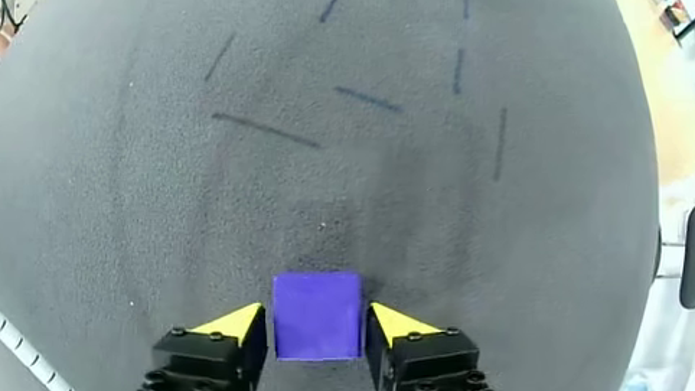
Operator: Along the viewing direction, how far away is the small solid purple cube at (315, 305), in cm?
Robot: ~9.5 cm.
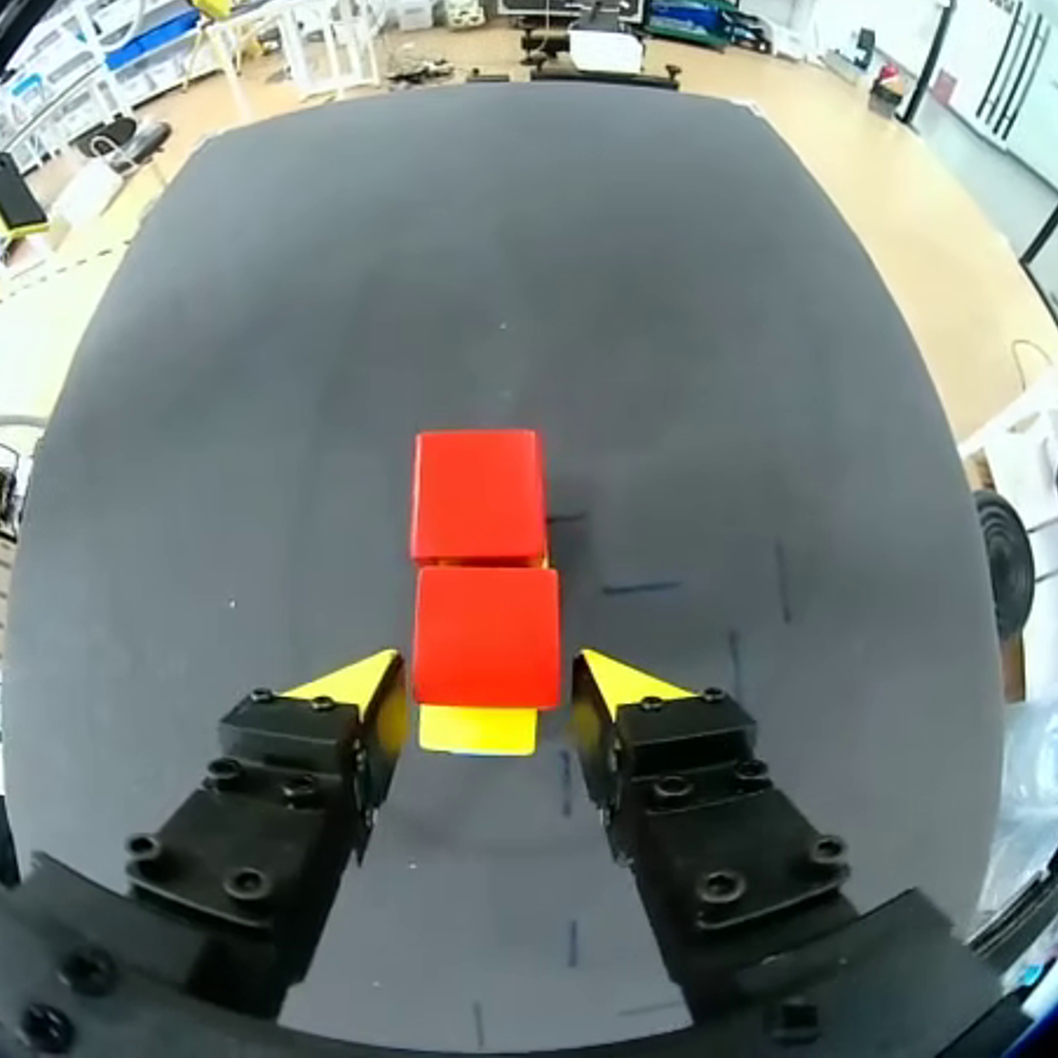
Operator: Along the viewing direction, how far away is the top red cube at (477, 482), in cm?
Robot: ~11.2 cm.
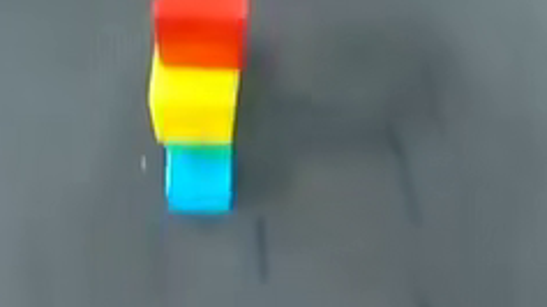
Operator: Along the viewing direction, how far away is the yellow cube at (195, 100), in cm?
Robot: ~17.1 cm.
